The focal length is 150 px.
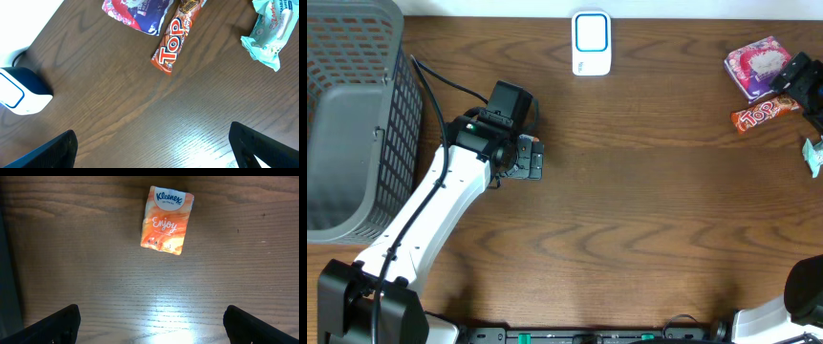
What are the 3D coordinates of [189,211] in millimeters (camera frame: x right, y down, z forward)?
(44, -57, 174)

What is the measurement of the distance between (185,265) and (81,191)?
17.7 cm

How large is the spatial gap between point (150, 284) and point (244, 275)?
133mm

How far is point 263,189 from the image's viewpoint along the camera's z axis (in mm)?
196

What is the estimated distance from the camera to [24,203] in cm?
21.5

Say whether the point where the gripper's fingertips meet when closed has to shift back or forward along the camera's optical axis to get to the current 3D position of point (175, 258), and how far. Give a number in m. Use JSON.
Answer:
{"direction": "forward", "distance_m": 0.120}

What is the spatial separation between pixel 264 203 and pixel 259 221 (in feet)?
0.078

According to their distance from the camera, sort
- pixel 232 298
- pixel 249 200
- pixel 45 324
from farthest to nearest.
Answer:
1. pixel 232 298
2. pixel 249 200
3. pixel 45 324

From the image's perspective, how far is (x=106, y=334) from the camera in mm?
238

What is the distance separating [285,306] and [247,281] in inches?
2.63

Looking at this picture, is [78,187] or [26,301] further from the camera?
[26,301]

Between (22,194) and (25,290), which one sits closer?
(22,194)

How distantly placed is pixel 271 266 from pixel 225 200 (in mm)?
112

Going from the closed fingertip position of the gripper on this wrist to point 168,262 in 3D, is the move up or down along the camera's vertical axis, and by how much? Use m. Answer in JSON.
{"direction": "up", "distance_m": 0.030}

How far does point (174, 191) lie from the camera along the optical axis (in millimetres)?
172

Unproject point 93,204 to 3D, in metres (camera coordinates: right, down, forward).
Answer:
(-0.081, -0.078, 0.210)

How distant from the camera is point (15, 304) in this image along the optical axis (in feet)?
0.745

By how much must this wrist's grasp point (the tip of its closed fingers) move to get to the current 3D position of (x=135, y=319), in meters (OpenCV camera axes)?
(-0.023, 0.057, 0.137)

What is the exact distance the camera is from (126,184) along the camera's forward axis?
20.4 cm

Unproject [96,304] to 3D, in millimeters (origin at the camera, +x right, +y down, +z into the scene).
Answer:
(-83, 68, 232)

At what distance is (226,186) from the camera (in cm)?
19.7

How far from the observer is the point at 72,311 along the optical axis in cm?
9.2

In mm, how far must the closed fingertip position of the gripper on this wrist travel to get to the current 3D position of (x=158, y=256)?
127

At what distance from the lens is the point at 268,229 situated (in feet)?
0.664

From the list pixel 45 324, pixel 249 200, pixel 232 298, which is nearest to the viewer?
pixel 45 324

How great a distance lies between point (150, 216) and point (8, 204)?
0.687ft

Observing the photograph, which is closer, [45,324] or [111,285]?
[45,324]
